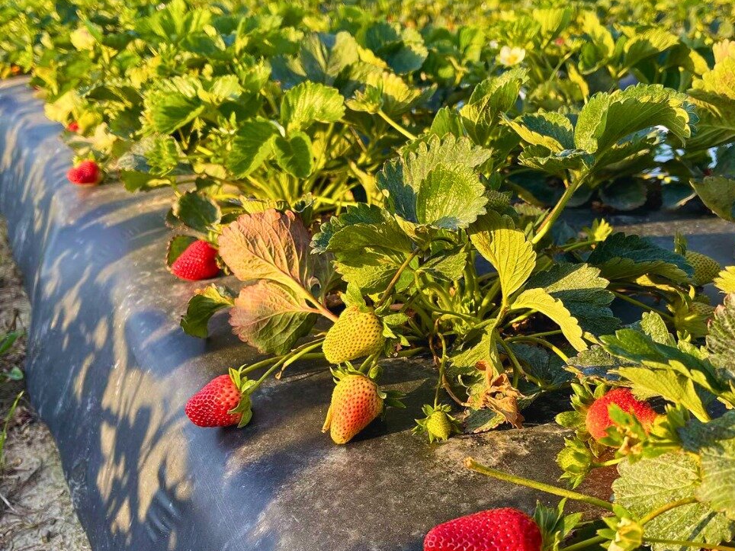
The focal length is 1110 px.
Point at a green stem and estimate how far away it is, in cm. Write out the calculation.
Position in the image: (537, 485)
Endpoints: (463, 464), (614, 507)
Apparent span = √((614 - 463)² + (507 - 464)²) = 157 px
Actual span ≈ 6.2 cm
Depth = focal length × actual span / apparent span = 1110 × 6.2 / 157 = 43.8 cm
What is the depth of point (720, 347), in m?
0.41
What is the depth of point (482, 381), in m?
0.55
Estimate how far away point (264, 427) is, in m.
0.58
